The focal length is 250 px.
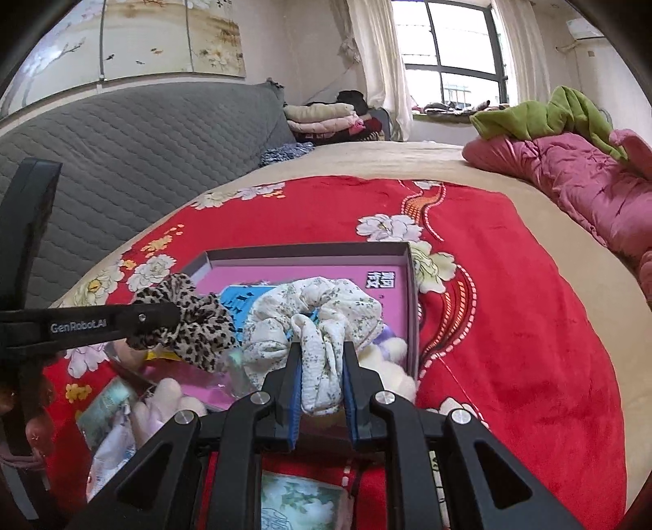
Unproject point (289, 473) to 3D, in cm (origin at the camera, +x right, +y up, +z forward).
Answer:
(-2.1, -11.7, 12.2)

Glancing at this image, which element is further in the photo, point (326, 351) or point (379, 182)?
point (379, 182)

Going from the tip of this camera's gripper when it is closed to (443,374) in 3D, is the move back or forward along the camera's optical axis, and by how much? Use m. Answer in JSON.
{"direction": "forward", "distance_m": 0.032}

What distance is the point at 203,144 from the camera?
0.862 meters

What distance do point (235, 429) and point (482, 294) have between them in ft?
0.834

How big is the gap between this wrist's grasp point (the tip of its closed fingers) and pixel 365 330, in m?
0.025

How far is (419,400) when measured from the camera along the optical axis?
148 mm

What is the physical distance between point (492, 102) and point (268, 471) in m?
3.332

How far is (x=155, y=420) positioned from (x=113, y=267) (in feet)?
1.539

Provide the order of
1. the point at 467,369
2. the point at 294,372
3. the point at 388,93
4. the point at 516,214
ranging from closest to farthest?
the point at 294,372 < the point at 467,369 < the point at 516,214 < the point at 388,93

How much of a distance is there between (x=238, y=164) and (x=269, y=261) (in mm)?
991

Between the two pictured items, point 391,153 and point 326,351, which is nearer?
point 326,351

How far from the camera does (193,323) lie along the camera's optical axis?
18.0 centimetres

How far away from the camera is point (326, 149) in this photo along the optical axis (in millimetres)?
1362

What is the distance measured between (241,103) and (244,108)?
3.5cm

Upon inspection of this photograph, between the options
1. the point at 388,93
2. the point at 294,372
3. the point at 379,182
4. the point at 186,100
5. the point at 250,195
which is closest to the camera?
the point at 294,372

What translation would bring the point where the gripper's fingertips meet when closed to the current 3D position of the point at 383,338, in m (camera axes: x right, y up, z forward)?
(0.041, -0.001, 0.040)

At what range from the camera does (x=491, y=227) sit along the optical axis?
1.092 feet

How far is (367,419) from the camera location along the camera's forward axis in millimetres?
71

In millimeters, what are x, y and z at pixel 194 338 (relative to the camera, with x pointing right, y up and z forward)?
(-100, -41, 173)

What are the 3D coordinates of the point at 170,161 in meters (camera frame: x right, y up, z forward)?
(-0.569, 0.458, 0.716)

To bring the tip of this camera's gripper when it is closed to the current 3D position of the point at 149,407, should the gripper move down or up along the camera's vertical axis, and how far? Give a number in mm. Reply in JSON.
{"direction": "down", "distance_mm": 44}

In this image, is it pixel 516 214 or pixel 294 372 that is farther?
pixel 516 214

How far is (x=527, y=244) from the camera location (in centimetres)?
28.9

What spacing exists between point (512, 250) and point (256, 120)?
145.9cm

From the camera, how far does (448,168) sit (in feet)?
2.364

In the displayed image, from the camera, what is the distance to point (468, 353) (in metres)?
0.178
